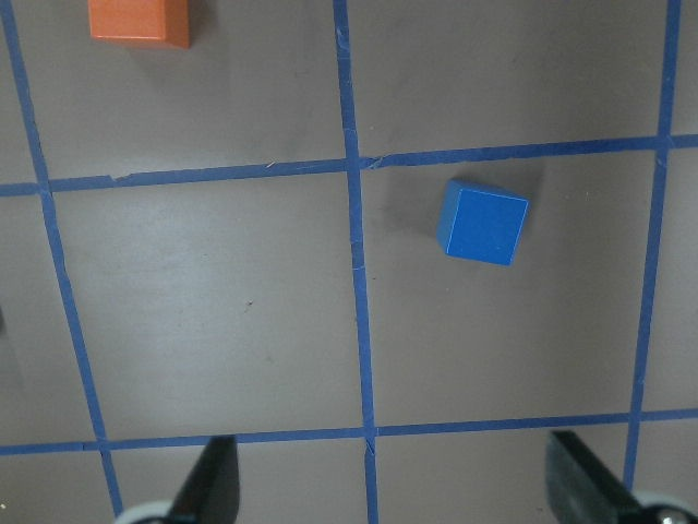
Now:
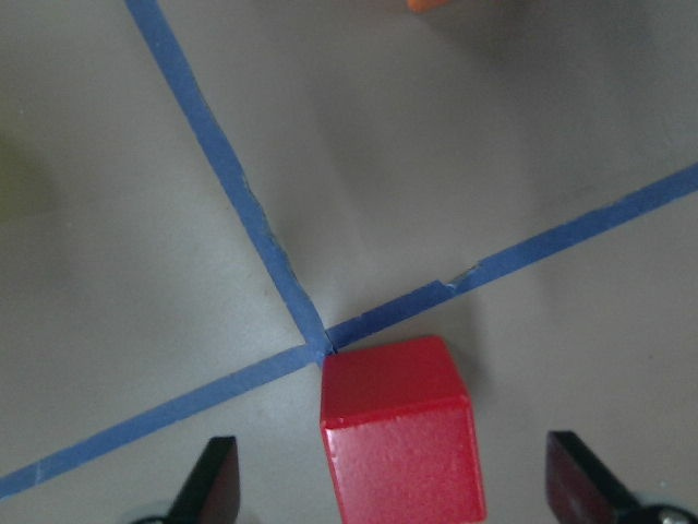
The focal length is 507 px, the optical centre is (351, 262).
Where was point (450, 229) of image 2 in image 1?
[120, 153]
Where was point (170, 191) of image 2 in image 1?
out of view
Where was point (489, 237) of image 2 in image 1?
[138, 164]
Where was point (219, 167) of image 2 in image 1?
[18, 81]
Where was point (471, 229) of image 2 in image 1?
[130, 157]
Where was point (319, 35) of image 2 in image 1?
[79, 40]
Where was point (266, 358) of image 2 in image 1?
[16, 183]
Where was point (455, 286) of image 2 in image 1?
[117, 182]
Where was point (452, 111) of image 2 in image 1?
[132, 98]
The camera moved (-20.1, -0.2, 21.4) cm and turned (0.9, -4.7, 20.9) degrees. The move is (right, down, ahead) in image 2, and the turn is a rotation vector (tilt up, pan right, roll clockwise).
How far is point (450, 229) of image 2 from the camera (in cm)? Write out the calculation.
In image 1: (120, 153)
Lens distortion: small
Without the rotation = (120, 153) rotated by (-0.9, 4.7, -20.9) degrees = (147, 244)
Shift in x = 147 − 450 = -303 px
Pixels from centre = 147 − 351 = -204 px
Depth = (focal length × move right − pixels from centre × move ahead) ÷ shift = (507 × (-20.1) − (-204) × 21.4) ÷ (-303) = (-10190.7 − (-4365.6)) ÷ (-303) = -5825.1 ÷ (-303) = 19.2 cm
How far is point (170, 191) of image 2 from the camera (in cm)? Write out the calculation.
In image 1: out of view, so can't triangulate
Depth ≈ 18.9 cm
